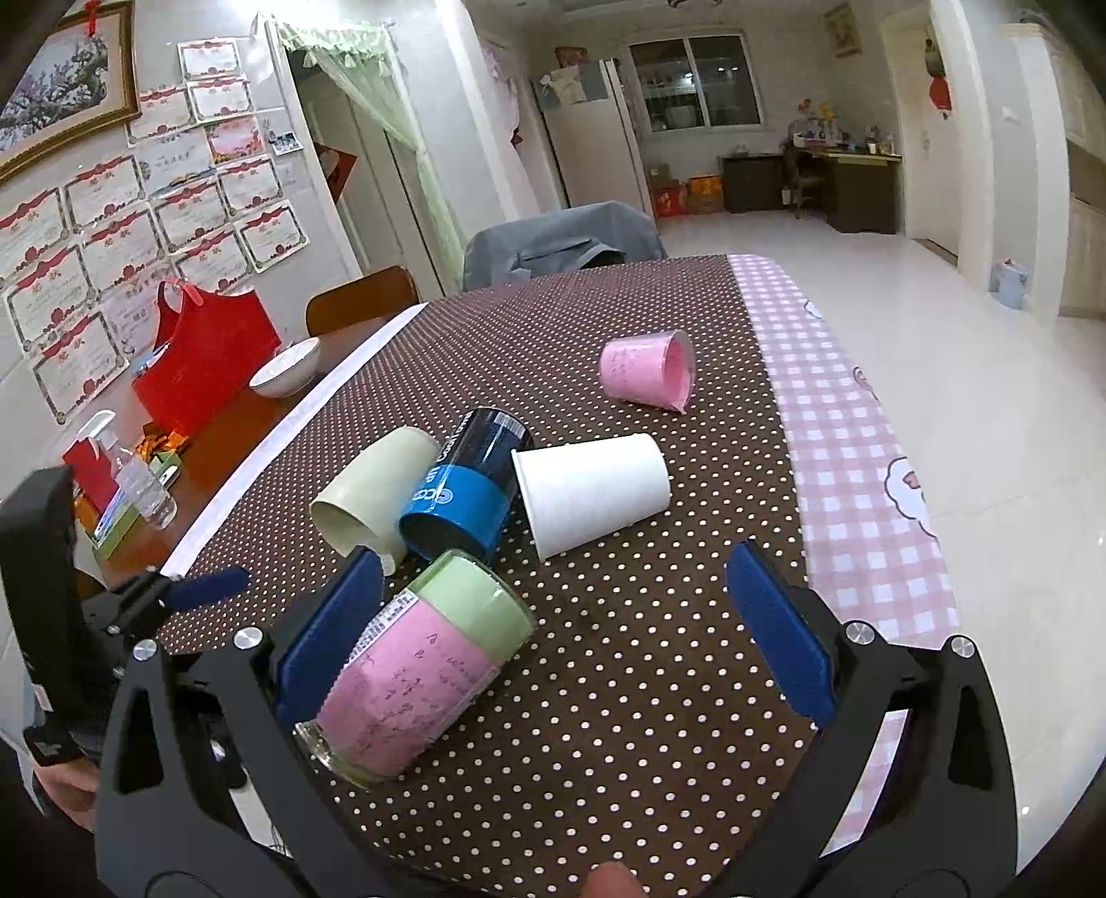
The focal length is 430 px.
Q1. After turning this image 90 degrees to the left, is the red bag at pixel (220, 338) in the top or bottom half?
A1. Bottom

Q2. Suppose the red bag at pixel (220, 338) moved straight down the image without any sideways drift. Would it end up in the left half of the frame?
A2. Yes

